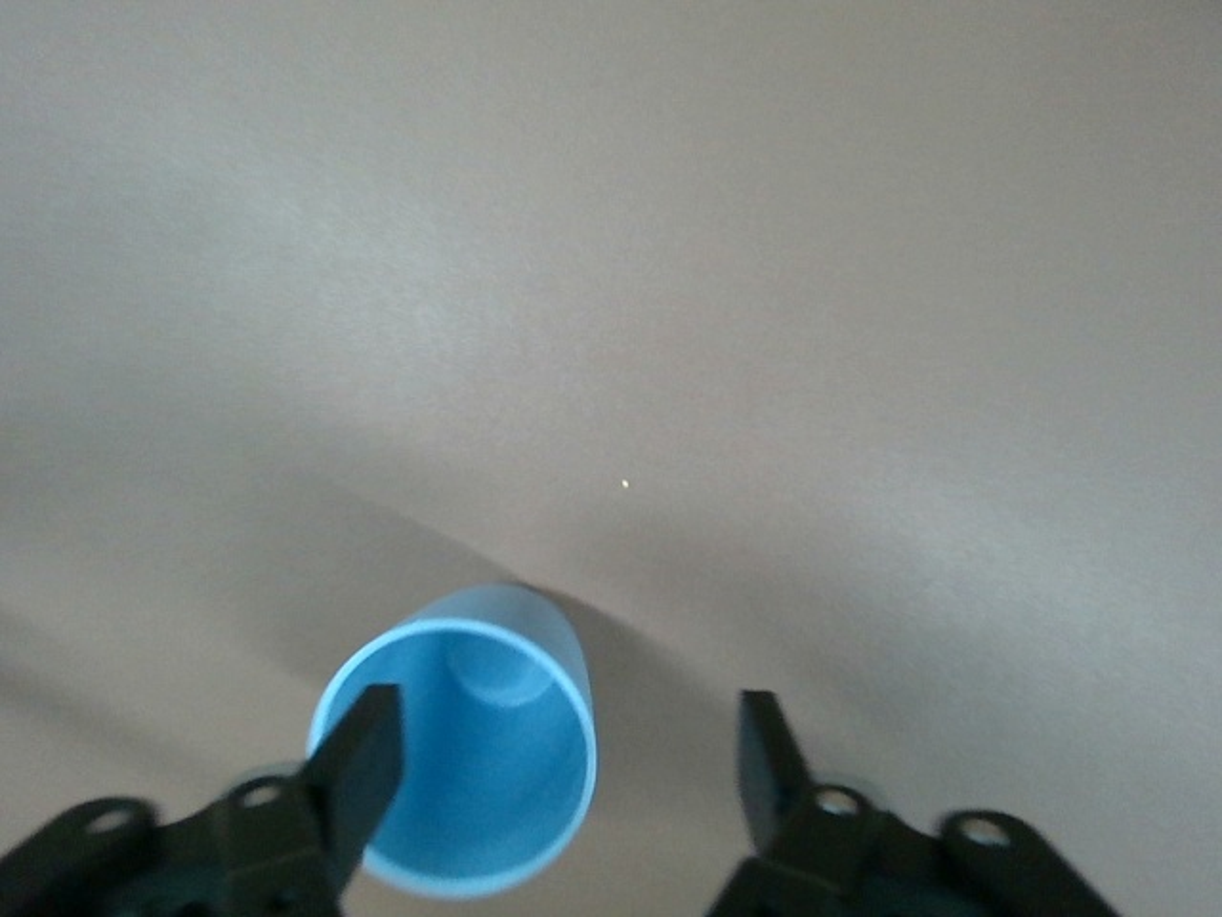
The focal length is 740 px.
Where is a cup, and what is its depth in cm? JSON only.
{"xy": [485, 663], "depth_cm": 30.7}
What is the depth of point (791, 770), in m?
0.124
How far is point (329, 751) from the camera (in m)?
0.129
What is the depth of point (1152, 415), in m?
0.304
